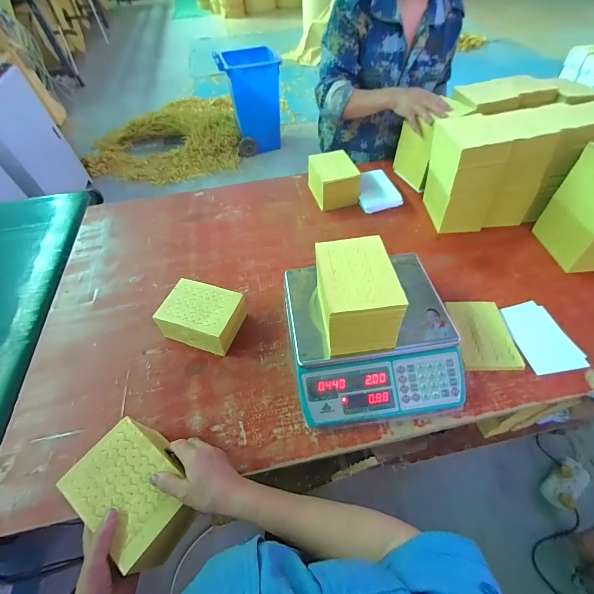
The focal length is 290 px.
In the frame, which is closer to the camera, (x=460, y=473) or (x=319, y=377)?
(x=319, y=377)

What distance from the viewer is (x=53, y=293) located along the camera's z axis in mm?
776

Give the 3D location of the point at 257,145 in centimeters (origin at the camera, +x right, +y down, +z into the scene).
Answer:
(-35.1, -134.4, 262.1)

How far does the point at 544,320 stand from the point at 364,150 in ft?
2.67

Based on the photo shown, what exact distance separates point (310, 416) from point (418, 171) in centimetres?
81.5

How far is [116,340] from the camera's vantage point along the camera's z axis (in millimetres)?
678

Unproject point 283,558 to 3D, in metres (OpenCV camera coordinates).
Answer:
(-0.014, 0.269, 0.302)

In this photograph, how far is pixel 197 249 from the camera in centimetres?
84.0

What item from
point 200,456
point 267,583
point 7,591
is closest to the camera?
point 267,583

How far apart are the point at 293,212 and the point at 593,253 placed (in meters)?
0.76

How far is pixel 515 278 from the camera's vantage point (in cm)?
72.6

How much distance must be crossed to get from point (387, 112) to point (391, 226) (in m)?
0.46

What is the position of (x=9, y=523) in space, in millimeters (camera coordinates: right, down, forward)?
(-475, 374, 487)

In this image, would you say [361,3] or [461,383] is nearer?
[461,383]

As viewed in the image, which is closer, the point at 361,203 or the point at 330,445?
the point at 330,445

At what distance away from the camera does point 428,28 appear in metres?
0.89

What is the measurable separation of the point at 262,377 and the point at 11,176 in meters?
2.13

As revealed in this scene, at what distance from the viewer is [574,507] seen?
1.14 meters

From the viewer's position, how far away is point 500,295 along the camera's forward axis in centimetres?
69.0

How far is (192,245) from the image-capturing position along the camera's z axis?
0.85m

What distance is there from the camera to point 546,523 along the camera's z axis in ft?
3.65

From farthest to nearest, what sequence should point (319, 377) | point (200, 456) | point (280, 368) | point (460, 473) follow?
point (460, 473)
point (280, 368)
point (319, 377)
point (200, 456)

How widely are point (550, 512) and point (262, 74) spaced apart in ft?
10.39
